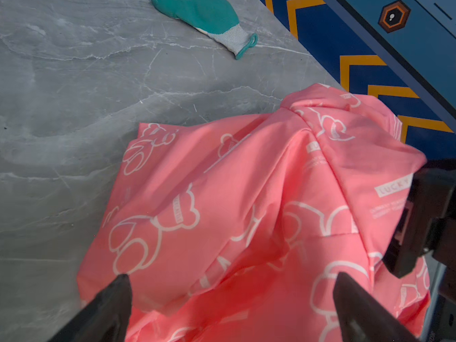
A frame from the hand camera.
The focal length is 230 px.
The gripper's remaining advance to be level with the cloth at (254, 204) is 2.4 inches.
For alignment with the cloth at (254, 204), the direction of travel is right.
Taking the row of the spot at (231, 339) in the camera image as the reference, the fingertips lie above it.
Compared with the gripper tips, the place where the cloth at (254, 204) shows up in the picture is higher.
